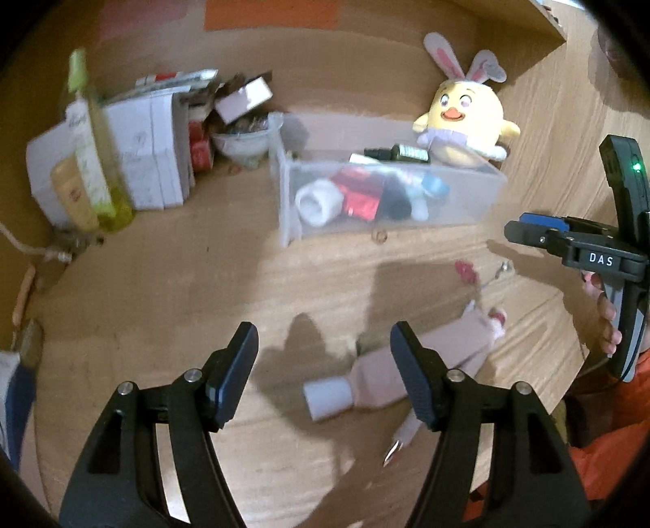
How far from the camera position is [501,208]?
1.056 ft

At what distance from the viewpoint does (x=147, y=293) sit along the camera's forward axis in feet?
0.554

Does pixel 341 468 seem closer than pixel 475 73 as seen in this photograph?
Yes

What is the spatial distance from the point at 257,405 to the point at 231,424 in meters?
0.021

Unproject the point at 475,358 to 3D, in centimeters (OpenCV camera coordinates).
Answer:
(10.4, 6.6, 14.0)

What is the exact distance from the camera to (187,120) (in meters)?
0.226

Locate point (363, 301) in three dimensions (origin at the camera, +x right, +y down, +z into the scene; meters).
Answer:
(0.029, 0.029, 0.186)

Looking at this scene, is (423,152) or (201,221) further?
(423,152)

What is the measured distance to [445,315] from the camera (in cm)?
18.1

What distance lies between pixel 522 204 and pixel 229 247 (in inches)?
19.19

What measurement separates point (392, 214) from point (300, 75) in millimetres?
289

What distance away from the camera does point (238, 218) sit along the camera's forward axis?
24.1cm

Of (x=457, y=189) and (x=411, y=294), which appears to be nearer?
(x=411, y=294)

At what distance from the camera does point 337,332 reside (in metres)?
0.166

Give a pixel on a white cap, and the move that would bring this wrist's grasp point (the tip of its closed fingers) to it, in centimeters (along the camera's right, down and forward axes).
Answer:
(328,397), offset (0.2, 3.6, -1.3)

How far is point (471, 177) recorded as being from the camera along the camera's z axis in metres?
0.212

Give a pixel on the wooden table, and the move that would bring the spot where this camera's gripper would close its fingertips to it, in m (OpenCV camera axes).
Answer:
[163, 308], offset (-0.125, 0.001, 0.031)

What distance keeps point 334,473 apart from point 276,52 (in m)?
0.481

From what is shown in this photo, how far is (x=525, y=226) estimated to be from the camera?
0.155 m
